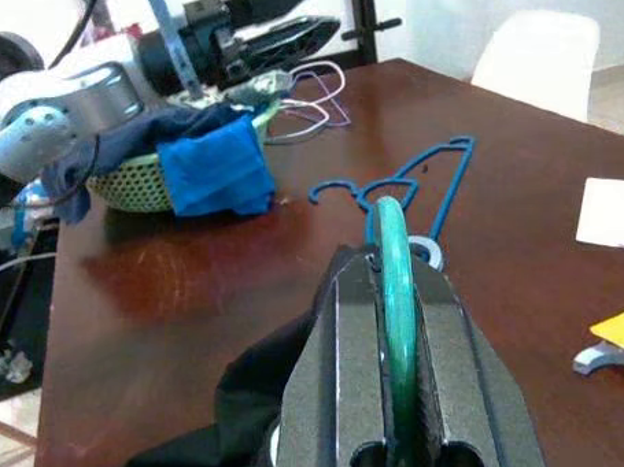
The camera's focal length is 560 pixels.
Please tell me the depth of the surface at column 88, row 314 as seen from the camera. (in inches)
21.7

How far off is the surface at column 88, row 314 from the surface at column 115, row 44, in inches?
10.7

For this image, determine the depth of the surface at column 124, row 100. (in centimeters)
40.1

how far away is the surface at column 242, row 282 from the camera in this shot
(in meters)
0.555

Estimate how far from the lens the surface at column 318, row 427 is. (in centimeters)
7.0

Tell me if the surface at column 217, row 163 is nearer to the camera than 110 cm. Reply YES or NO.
YES

